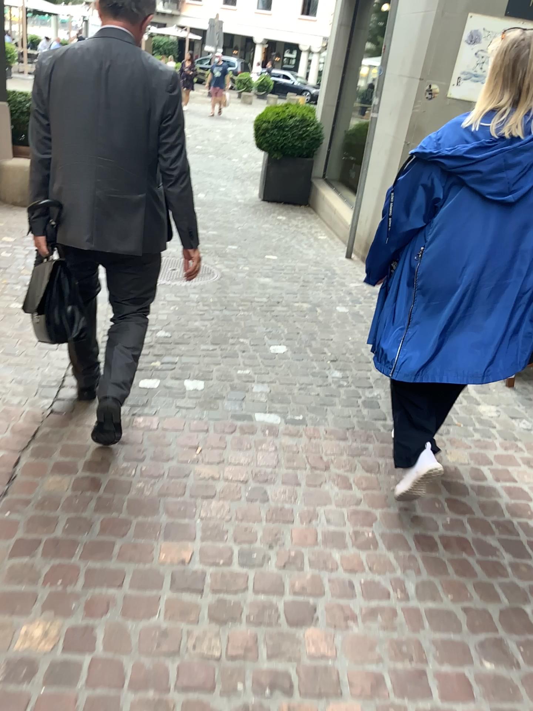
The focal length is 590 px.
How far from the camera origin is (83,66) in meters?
1.87

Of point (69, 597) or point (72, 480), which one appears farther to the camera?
point (72, 480)

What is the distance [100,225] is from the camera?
80.0 inches

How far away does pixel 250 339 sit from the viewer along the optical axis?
3.42 meters

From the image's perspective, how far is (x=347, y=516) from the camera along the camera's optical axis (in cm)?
206

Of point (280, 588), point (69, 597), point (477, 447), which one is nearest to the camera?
point (69, 597)

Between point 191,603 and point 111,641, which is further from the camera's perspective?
point 191,603

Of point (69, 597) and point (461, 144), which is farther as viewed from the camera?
point (461, 144)

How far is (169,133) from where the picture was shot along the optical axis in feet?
6.75

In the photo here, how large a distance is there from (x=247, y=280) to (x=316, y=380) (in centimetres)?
160

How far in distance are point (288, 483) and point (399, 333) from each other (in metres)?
0.71

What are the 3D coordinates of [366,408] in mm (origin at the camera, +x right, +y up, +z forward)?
(482, -289, 2824)

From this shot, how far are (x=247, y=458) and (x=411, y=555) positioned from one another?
729 millimetres

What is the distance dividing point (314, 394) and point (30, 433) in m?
1.30

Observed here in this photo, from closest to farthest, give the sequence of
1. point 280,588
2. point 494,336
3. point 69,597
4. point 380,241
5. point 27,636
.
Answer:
point 27,636 < point 69,597 < point 280,588 < point 494,336 < point 380,241

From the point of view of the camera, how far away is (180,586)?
66.5 inches

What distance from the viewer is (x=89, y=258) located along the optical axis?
6.77 ft

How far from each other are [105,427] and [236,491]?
527 mm

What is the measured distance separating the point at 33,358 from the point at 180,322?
36.8 inches

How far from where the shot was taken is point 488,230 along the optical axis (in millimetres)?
1775

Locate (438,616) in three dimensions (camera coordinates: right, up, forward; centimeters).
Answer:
(49, -77, 169)

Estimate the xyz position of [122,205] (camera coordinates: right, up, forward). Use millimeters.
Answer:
(-494, 490, 2035)

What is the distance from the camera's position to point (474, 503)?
88.0 inches
